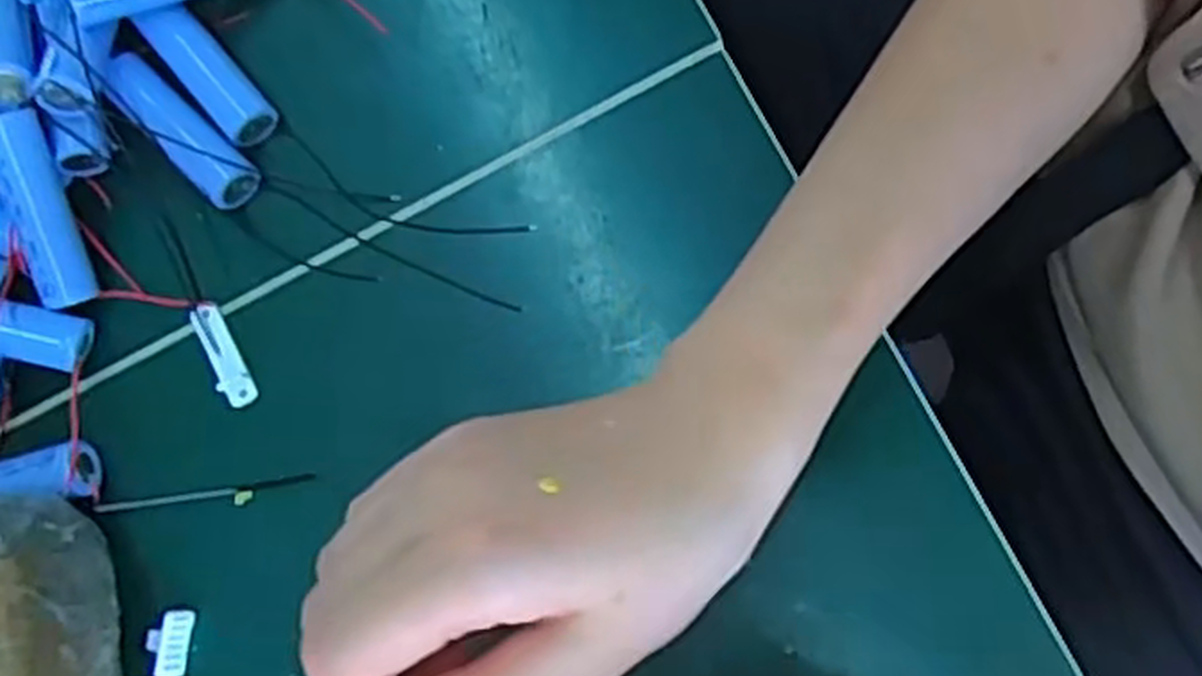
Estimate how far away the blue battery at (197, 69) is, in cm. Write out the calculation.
Edge pixels: (155, 12), (265, 141)
True size: about 5.8 cm
Size in the image = sqrt((265 - 155)^2 + (141 - 12)^2) = 170 px
Focal length: about 1070 px
Distance from the camera = focal length * true size / size in the image = 1070 * 5.8 / 170 = 36.5 cm
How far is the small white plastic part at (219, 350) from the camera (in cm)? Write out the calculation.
Edge pixels: (197, 305), (246, 408)
True size: about 3.8 cm
Size in the image = sqrt((246 - 197)^2 + (408 - 305)^2) = 114 px
Distance from the camera = focal length * true size / size in the image = 1070 * 3.8 / 114 = 35.7 cm
